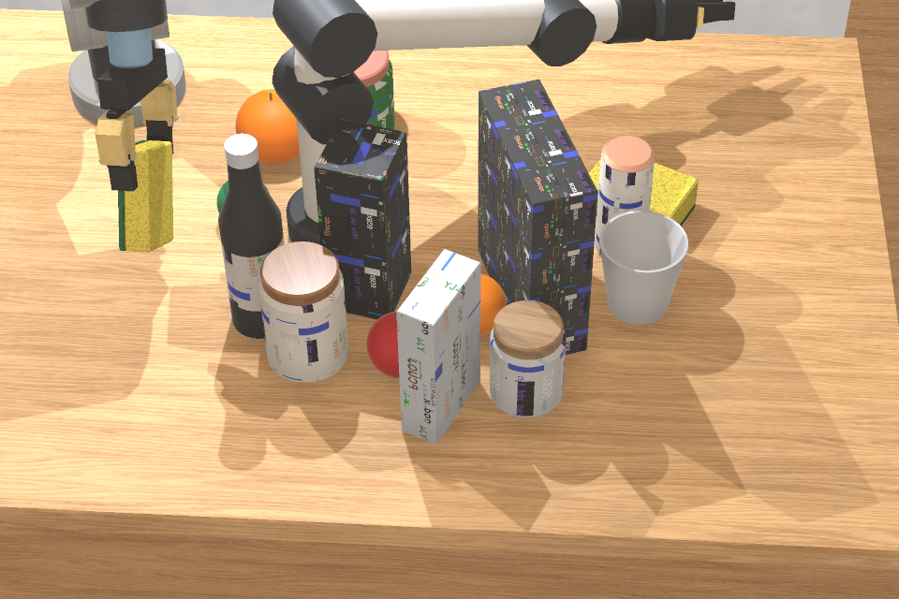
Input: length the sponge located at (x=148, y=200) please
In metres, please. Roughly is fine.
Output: 0.1
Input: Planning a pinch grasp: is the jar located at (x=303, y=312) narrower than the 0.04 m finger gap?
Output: no
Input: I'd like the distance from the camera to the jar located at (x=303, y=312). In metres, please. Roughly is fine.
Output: 1.7
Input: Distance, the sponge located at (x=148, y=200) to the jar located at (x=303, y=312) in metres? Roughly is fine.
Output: 0.2
